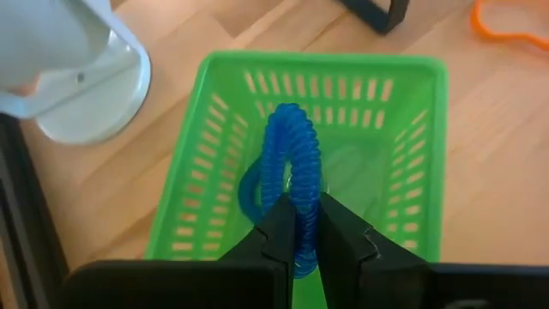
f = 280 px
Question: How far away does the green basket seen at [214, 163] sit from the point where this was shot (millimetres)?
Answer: Roughly 153mm.

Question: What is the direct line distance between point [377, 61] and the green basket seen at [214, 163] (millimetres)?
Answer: I get 96mm.

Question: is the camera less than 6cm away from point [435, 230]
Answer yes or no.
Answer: no

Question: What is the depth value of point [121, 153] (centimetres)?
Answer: It's roughly 20.6cm from the lens.

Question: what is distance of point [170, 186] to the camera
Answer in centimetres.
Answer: Depth: 12.5cm.

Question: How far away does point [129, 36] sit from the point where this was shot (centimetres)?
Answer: 20.2cm or so.

